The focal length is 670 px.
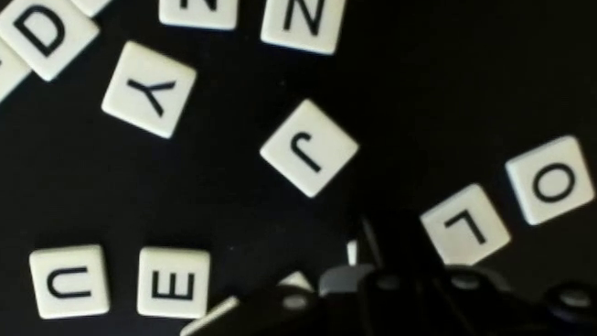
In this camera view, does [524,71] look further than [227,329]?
Yes

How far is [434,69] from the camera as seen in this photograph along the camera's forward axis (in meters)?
0.170

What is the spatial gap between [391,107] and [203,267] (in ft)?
0.213

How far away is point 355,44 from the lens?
0.548ft

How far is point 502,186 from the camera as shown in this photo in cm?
17.9

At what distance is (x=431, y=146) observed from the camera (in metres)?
0.175

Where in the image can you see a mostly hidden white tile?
(351, 252)

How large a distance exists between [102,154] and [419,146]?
0.081 metres

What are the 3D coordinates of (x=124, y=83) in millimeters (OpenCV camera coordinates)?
(-43, -21, 164)

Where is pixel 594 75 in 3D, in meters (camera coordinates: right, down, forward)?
(0.075, -0.024, 0.174)

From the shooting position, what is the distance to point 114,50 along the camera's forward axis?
163mm

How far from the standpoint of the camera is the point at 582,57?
17.2 cm

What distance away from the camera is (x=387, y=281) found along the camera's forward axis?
129 millimetres

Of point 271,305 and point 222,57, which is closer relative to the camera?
point 271,305

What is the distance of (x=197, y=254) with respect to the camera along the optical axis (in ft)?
0.581

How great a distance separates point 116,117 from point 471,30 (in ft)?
0.298
